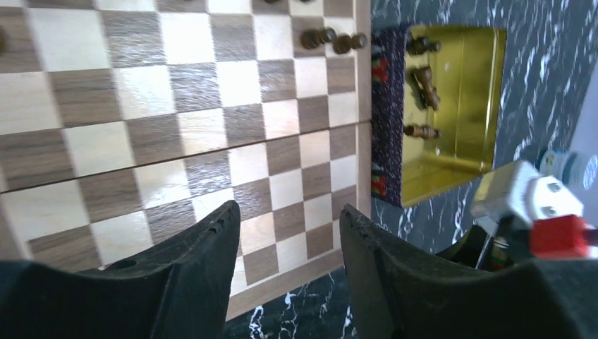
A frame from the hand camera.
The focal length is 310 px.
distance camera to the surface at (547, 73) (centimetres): 52
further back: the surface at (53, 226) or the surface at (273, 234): surface at (273, 234)
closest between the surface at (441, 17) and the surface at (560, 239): surface at (560, 239)
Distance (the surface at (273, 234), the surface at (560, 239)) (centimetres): 18
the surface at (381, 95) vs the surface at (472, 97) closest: surface at (381, 95)
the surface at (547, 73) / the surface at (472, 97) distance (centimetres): 28
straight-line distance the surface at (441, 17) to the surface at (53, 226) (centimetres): 41
